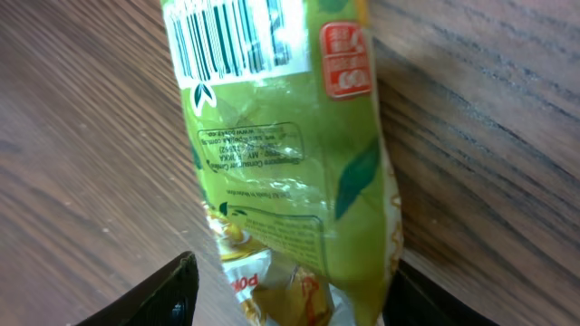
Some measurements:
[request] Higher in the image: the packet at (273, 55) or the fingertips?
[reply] the packet at (273, 55)
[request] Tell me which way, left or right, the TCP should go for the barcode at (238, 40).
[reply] left
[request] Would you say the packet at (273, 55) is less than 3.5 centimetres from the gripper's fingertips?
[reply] nope
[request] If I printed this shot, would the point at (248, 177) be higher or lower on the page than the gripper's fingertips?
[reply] higher
